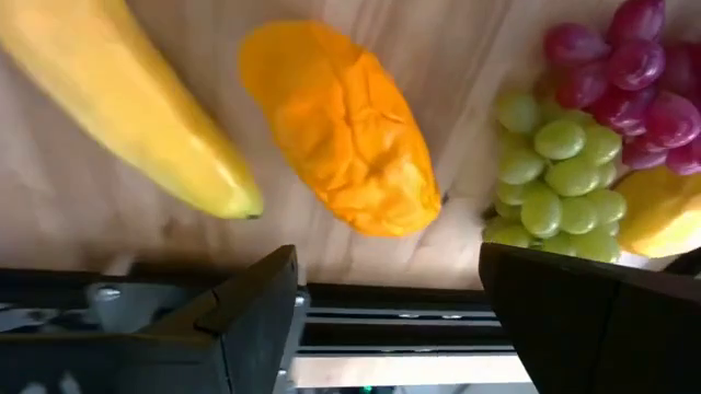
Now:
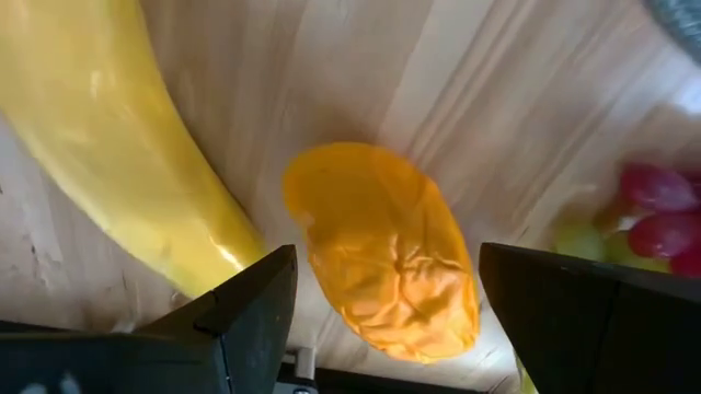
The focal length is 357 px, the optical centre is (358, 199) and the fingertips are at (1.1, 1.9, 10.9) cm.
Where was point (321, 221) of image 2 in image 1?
[274, 88]
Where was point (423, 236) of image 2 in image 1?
[366, 91]
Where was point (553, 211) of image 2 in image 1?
[492, 91]
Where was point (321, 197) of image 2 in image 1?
[271, 67]
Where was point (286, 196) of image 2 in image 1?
[242, 77]
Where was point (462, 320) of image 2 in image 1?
[416, 177]
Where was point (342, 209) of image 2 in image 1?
[290, 73]
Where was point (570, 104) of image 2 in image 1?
out of view
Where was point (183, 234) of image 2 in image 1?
[157, 125]
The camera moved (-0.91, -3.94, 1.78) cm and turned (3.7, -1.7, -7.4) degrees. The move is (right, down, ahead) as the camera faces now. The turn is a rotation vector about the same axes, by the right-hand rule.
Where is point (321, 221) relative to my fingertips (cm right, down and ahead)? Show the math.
In image 1: (274, 88)
Lens distortion: small
Corrected for the turn = (274, 88) rotated by (-3.7, 1.7, 7.4) degrees = (300, 104)
Disparity in y = 104 − 221 = -117 px
Pixels from centre = 104 − 199 = -95 px
Depth = (focal length × move down − pixels from centre × move ahead) / disparity = (357 × (-3.94) − (-95) × 1.78) / (-117) = (-1406.58 − (-169.1)) / (-117) = -1237.48 / (-117) = 10.6 cm
Right of the camera = (x − centre x) × depth / focal length = (321 − 358) × 10.6 / 357 = -1.1 cm
Down from the camera = (y − centre y) × depth / focal length = (221 − 199) × 10.6 / 357 = 0.7 cm
Offset = (right, down, depth) − fingertips = (-1.1, 0.7, 10.6) − (1.1, 1.9, 10.9) = (-2.2, -1.2, -0.3) cm
If I closed now, would that point be between the fingertips? maybe
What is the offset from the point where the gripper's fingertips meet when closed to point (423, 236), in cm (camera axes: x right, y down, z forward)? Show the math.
In image 1: (366, 91)
Lens distortion: small
Corrected for the turn = (366, 91) rotated by (-3.7, 1.7, 7.4) degrees = (389, 118)
Disparity in y = 118 − 236 = -118 px
Pixels from centre = 118 − 199 = -81 px
Depth = (focal length × move down − pixels from centre × move ahead) / disparity = (357 × (-3.94) − (-81) × 1.78) / (-118) = (-1406.58 − (-144.18)) / (-118) = -1262.4 / (-118) = 10.7 cm
Right of the camera = (x − centre x) × depth / focal length = (423 − 358) × 10.7 / 357 = 1.9 cm
Down from the camera = (y − centre y) × depth / focal length = (236 − 199) × 10.7 / 357 = 1.1 cm
Offset = (right, down, depth) − fingertips = (1.9, 1.1, 10.7) − (1.1, 1.9, 10.9) = (0.8, -0.8, -0.2) cm
If I closed now, would that point be between the fingertips? yes
